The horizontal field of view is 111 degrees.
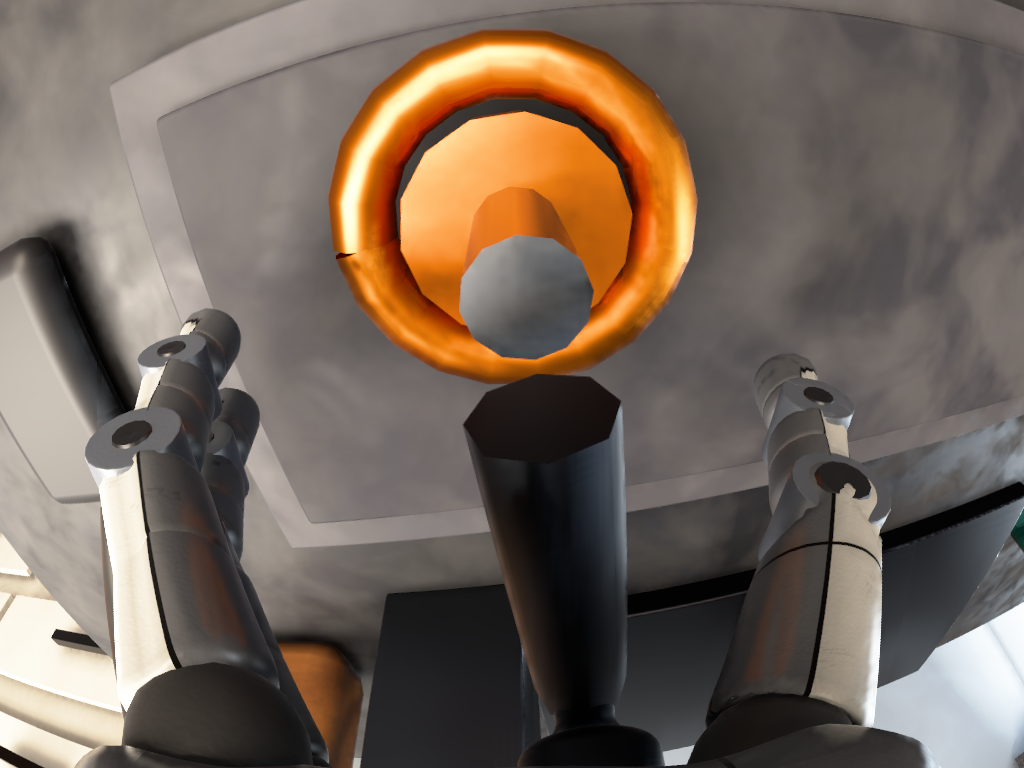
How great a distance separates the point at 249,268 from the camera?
0.473 feet

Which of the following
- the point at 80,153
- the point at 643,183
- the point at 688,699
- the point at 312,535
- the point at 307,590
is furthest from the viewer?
the point at 688,699

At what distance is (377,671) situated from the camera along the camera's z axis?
0.702ft

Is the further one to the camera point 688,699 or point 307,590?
point 688,699

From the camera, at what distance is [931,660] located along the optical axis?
1.327m

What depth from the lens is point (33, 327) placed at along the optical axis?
148 millimetres

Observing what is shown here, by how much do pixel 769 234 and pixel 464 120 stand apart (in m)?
0.095

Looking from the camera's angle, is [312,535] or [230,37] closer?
[230,37]

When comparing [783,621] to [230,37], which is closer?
[783,621]

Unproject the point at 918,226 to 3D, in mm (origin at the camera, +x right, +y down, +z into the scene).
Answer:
(141, -55, 140)

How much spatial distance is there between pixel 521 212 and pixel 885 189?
138mm

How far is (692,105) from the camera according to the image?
0.124 metres

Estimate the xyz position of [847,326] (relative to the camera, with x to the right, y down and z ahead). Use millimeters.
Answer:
(118, -20, 159)

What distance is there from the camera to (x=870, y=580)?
0.059 metres

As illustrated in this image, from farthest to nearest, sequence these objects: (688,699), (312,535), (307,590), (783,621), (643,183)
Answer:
(688,699)
(307,590)
(312,535)
(643,183)
(783,621)

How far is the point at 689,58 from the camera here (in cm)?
11.8

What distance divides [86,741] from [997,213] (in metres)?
1.162

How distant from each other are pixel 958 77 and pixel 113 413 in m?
0.349

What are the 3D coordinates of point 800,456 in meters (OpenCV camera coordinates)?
(0.054, 0.014, 0.089)

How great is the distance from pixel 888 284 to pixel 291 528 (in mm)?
253

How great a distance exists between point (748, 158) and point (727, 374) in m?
0.071

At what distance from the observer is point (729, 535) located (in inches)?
9.55

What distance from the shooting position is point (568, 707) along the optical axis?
0.063 meters
